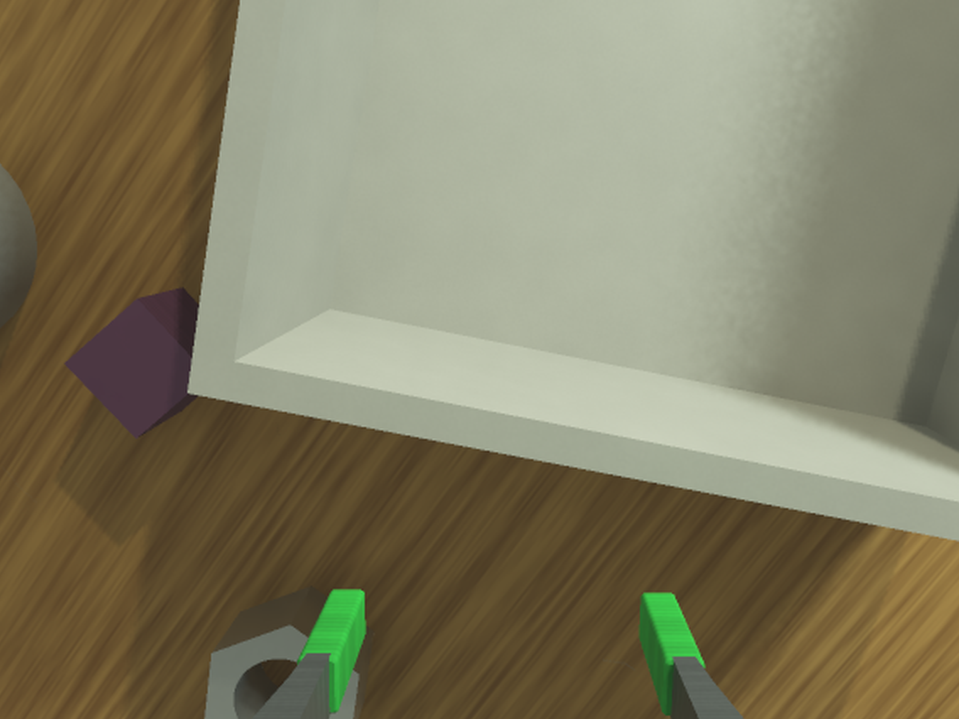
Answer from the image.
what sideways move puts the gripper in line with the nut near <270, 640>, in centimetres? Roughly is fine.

That's 6 centimetres to the left.

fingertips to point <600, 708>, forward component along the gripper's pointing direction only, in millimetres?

Around 82 millimetres forward.

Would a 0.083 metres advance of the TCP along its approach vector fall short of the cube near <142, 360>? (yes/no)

No

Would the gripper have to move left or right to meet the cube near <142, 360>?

Left, no doubt.

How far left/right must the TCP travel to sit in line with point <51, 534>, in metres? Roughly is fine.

0.13 metres to the left to line up with point <51, 534>.

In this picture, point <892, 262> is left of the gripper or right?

That's right.

